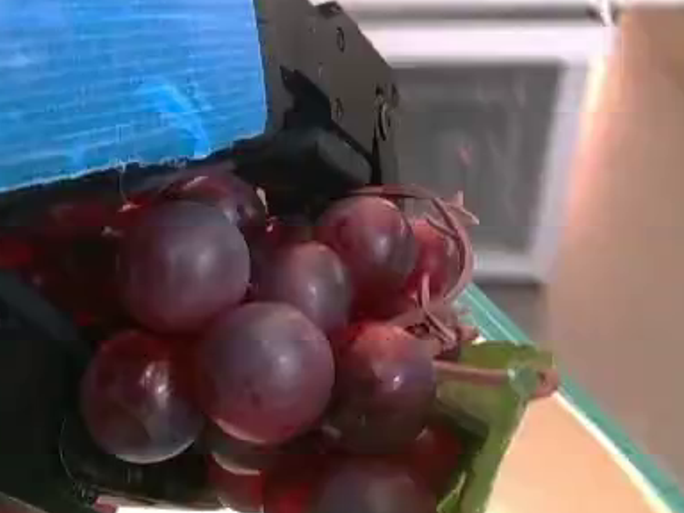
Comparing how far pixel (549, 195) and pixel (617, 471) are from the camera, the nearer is pixel (617, 471).
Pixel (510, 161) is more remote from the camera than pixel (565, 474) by 51.2 in.
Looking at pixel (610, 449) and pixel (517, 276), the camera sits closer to pixel (610, 449).
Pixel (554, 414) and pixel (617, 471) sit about 1.3 in from each other.
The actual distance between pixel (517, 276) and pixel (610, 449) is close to 56.9 in.
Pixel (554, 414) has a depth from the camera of 11.3 in.
